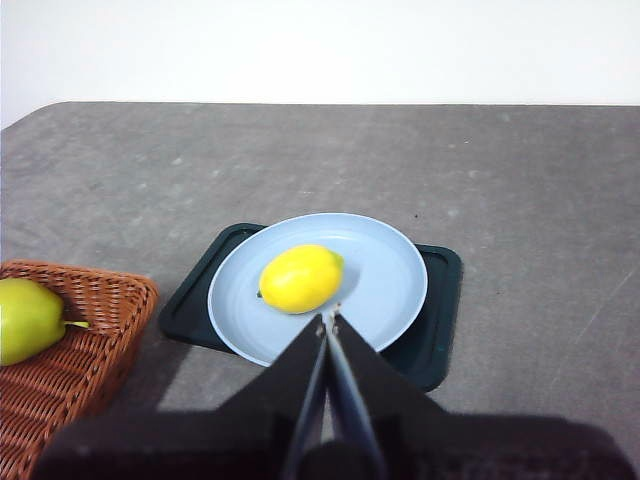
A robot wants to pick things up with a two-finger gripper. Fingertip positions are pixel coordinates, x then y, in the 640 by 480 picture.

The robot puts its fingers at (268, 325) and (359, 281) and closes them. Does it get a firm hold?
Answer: No

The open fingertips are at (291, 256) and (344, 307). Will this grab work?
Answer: Yes

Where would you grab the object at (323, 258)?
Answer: [[257, 307], [347, 266]]

